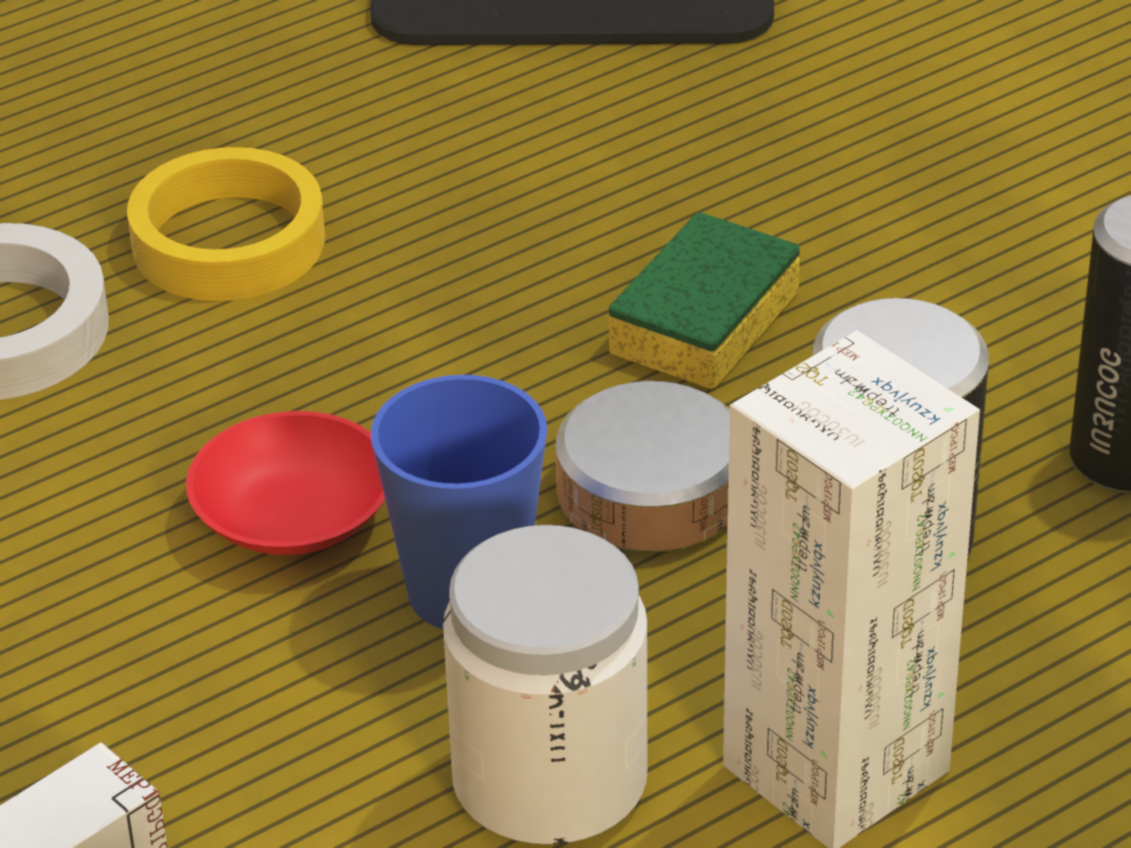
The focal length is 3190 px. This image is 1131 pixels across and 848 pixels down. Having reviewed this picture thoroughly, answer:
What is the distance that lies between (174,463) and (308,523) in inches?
3.16

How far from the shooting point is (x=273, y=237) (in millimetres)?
1555

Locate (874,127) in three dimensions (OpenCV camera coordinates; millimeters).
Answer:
(160, -154, 1659)

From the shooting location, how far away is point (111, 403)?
1498 mm

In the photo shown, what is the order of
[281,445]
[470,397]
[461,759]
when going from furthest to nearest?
1. [281,445]
2. [470,397]
3. [461,759]

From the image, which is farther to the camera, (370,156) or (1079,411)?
(370,156)

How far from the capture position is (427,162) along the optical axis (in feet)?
5.390

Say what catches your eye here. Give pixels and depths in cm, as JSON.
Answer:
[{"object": "bowl", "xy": [286, 481], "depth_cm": 144.7}, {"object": "sponge", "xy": [704, 300], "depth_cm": 150.2}]

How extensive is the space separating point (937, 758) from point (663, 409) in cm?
22.5

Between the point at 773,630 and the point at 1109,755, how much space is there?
0.566 ft

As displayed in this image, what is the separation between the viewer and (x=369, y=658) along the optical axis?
1.364m

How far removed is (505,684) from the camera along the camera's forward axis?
4.006ft

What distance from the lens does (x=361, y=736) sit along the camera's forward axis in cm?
132.8

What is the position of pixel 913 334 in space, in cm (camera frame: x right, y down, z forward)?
(14.7, -3.8, 135.0)

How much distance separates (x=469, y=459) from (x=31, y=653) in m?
0.206

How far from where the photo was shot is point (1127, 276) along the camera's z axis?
53.42 inches

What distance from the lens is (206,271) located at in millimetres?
1546

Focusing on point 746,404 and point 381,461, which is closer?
point 746,404
